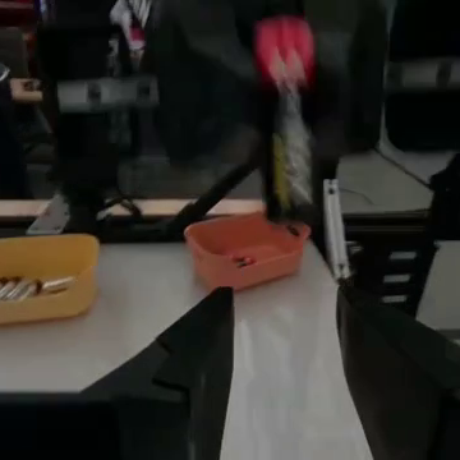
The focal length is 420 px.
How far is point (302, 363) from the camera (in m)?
0.418
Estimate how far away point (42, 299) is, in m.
0.444
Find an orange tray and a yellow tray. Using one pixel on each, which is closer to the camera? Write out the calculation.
Orange tray: pixel (244, 249), depth ≈ 60.9 cm
Yellow tray: pixel (22, 277), depth ≈ 51.1 cm
Depths: 51.1 < 60.9
Answer: yellow tray
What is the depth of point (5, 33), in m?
3.003
